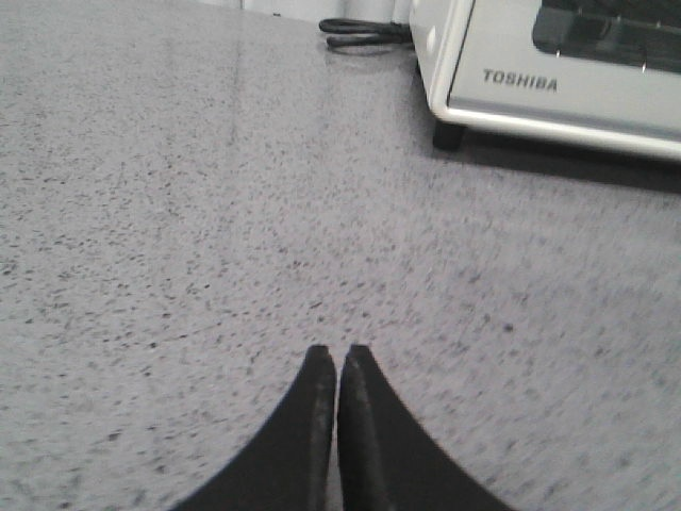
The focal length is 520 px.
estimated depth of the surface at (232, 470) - 6.8 centimetres.
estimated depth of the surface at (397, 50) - 51.3 centimetres.
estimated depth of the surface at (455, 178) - 29.9 centimetres.
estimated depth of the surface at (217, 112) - 34.2 centimetres.
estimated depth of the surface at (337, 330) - 19.2 centimetres.
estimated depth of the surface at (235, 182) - 27.0 centimetres.
